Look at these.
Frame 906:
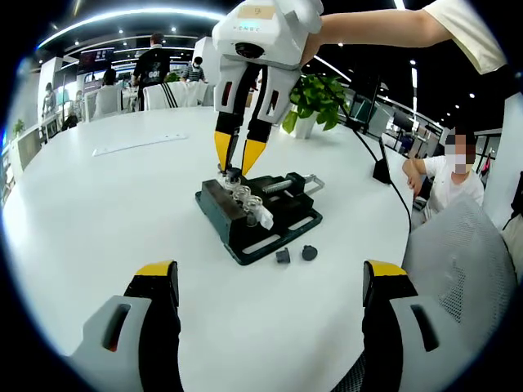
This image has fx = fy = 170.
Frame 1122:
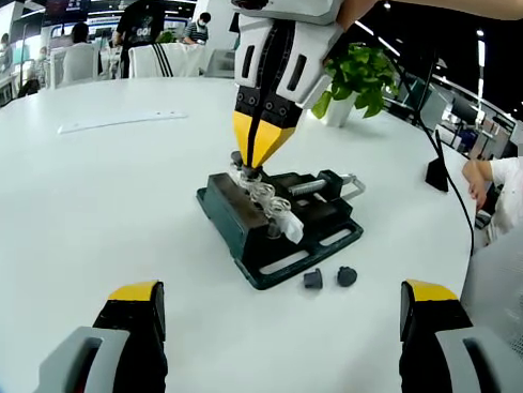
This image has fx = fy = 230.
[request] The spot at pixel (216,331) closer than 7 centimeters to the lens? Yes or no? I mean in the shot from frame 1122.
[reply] No.
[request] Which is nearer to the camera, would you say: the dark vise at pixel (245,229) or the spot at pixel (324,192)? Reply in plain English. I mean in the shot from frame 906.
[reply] The dark vise at pixel (245,229), I think.
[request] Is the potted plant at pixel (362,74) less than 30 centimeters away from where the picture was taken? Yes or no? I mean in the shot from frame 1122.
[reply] No.
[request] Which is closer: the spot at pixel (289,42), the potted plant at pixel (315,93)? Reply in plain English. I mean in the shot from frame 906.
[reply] The spot at pixel (289,42) is closer.
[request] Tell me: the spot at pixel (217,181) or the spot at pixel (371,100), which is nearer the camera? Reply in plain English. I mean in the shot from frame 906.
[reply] The spot at pixel (217,181) is closer to the camera.
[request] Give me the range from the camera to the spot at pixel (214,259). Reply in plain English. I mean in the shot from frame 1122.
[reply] Around 18.8 centimeters.
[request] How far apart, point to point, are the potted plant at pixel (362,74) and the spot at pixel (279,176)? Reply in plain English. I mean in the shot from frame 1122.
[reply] Close to 44.6 centimeters.
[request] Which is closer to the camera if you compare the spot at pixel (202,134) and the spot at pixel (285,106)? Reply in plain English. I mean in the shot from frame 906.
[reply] The closer one is the spot at pixel (285,106).
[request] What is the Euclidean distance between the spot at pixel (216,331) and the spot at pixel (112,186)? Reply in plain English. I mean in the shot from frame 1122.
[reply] Estimated: 20.7 centimeters.
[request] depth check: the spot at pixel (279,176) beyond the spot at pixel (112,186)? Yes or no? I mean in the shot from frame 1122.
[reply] Yes.
